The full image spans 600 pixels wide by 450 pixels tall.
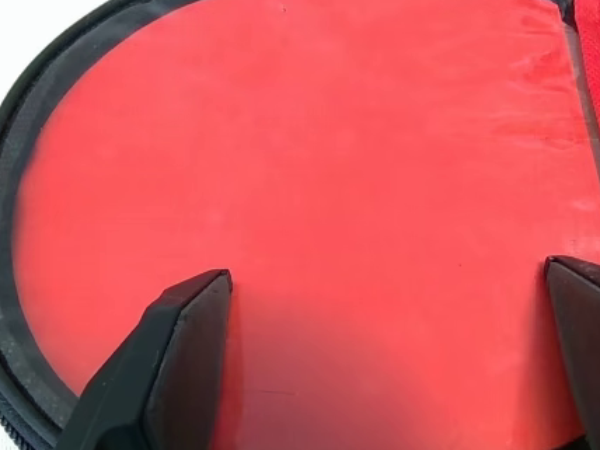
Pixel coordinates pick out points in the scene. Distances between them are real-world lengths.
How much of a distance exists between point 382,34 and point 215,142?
0.197 ft

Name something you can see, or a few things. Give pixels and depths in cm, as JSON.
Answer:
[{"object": "ping-pong paddle", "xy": [307, 192], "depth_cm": 14.4}]

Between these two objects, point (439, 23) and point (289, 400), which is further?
point (439, 23)

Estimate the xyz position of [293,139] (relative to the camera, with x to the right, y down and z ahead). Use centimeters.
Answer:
(-0.1, -2.3, 15.4)

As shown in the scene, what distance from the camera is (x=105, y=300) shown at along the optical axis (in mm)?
134

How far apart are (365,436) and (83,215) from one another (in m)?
0.091

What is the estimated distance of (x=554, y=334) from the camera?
11.5 cm

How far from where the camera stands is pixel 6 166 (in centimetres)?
15.6

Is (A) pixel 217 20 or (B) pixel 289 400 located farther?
(A) pixel 217 20

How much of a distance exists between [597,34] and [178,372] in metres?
0.155

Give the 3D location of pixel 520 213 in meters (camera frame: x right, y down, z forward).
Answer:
(0.054, -0.003, 0.132)

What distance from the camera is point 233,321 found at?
128mm

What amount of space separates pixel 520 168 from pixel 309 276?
0.061 m

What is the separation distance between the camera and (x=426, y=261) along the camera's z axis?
0.424 feet

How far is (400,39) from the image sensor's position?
0.167 m

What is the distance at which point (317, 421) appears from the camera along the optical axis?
0.369ft

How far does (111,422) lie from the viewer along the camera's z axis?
7.7 centimetres
